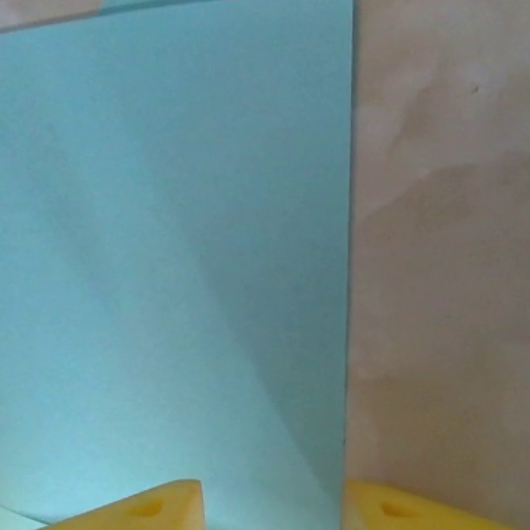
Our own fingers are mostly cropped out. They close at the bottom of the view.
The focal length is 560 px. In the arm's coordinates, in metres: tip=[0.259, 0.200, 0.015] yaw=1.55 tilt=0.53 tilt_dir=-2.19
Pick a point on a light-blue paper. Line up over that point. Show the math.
Light-blue paper: pixel (138, 162)
Spot straight below the gripper: (289, 491)
Error right in the picture ~ -0.029 m
Error up in the picture ~ 0.058 m
Picture right, in the arm's axes = (cos(yaw), sin(yaw)) = (cos(1.55), sin(1.55)) = (0.021, 1.000)
Picture up, in the arm's axes = (-sin(yaw), cos(yaw)) = (-1.000, 0.021)
Move = error right * picture right + error up * picture up = -0.029 * (0.021, 1.000) + 0.058 * (-1.000, 0.021) = (-0.059, -0.028) m
Target = tip + move = (0.259, 0.200) + (-0.059, -0.028) = (0.200, 0.172) m
Distance to move = sqrt((-0.059)**2 + (-0.028)**2) = 0.065 m
Lined up before the move (within 0.02 m)? 0.065 >= 0.02, so no
